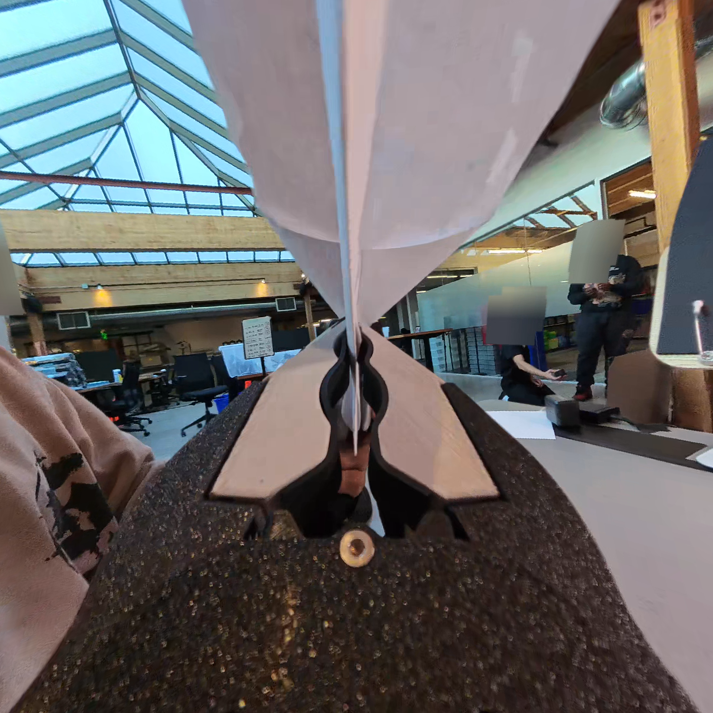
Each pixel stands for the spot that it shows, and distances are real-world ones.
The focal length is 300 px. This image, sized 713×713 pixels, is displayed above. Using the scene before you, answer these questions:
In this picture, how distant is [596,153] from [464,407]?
15.855 feet

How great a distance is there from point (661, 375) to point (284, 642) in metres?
3.055

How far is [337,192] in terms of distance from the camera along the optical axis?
0.265 ft

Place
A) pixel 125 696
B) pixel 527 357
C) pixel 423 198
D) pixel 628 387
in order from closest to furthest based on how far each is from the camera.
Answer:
pixel 125 696
pixel 423 198
pixel 628 387
pixel 527 357

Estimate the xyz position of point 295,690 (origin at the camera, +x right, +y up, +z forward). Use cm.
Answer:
(-0.8, -4.2, 3.8)

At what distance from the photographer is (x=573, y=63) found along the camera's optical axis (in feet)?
0.205

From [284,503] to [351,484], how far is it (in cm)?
18.3

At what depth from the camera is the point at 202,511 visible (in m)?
0.061

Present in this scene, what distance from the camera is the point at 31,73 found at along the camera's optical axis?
4568mm

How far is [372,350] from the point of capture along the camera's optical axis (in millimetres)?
115

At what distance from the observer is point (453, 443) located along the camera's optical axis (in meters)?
0.076

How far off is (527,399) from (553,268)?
229.2 centimetres

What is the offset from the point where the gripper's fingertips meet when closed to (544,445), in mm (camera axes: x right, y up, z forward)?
(368, -189, 432)

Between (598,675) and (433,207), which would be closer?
(598,675)

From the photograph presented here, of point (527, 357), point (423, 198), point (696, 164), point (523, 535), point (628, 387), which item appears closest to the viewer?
point (523, 535)

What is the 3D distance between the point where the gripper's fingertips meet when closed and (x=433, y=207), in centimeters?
7.7

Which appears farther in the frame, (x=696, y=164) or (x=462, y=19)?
(x=696, y=164)

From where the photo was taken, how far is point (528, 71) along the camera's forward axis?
0.205ft

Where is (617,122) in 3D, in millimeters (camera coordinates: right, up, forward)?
(2400, 2148, 2748)

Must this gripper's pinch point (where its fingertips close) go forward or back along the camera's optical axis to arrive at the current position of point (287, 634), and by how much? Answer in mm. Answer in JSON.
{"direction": "back", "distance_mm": 110}

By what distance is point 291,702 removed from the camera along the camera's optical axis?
0.122 ft

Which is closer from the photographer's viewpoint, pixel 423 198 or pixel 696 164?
pixel 423 198

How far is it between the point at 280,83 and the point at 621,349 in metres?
3.881

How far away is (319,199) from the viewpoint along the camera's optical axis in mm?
82

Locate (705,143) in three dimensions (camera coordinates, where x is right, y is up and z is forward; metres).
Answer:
(0.642, 0.391, 0.550)

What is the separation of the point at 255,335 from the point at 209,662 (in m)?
2.506

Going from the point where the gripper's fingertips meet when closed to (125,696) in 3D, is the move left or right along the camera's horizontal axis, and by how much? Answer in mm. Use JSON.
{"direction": "left", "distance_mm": 29}
